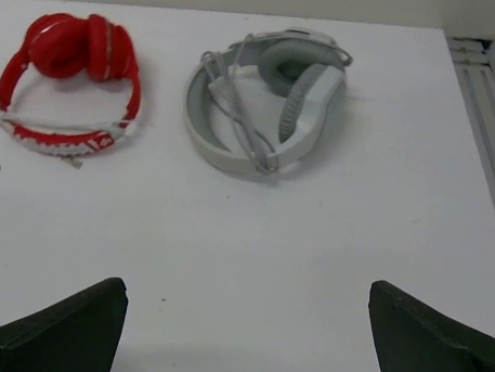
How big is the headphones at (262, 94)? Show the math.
Actual size ≈ 20.5 cm
Edges: (223, 169), (297, 28)
Size in the image = √((297 − 223)² + (169 − 28)²) = 159 px
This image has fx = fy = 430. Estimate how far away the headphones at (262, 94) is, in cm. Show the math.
Depth = focal length × actual size / size in the image = 430 × 20.5 / 159 = 55.4 cm
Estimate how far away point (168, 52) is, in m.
0.634
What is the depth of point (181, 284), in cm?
47.4
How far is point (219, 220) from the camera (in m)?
0.514
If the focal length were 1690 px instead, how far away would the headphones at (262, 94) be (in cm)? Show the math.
Depth = focal length × actual size / size in the image = 1690 × 20.5 / 159 = 217.9 cm
